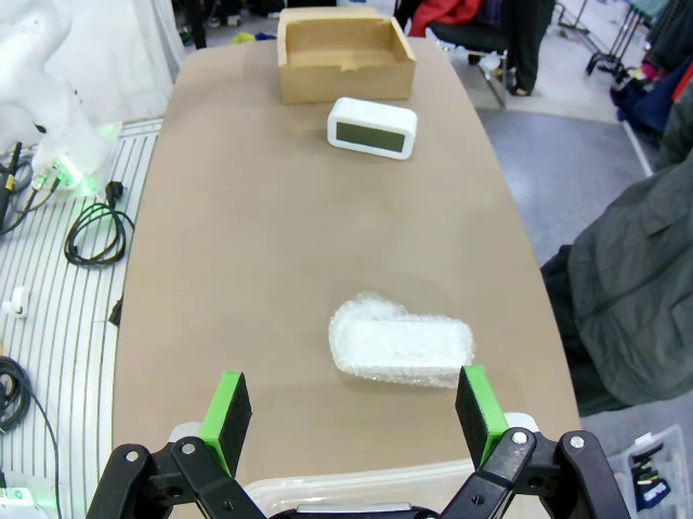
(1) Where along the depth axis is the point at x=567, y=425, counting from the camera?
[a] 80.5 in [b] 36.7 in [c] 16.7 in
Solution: [c]
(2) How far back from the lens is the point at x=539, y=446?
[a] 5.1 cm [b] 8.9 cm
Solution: [b]
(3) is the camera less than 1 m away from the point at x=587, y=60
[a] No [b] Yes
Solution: [a]
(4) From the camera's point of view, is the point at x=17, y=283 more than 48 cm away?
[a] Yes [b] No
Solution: [a]
